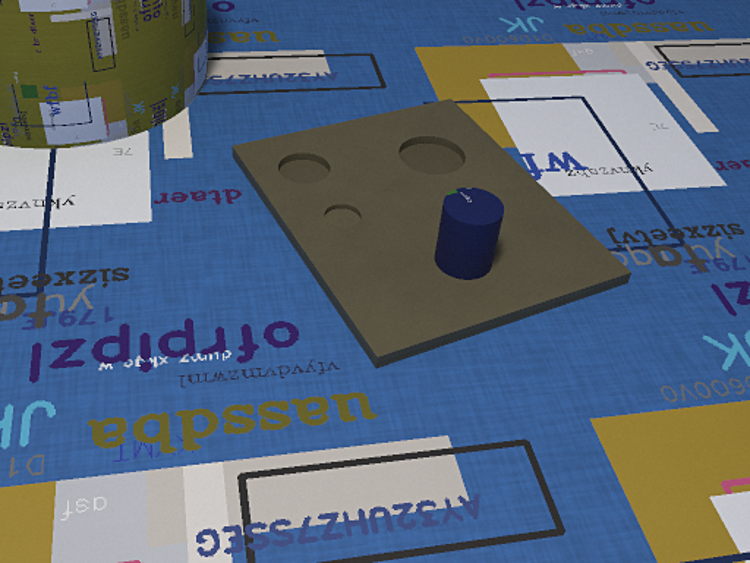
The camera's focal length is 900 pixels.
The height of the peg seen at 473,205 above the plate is 1.4 inches.
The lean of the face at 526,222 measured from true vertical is 90 deg.
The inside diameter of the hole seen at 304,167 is 1.2 inches.
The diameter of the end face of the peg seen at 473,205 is 1.2 inches.
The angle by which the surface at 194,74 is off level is 87 deg.
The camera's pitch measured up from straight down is 48 deg.
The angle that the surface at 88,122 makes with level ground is 87 deg.
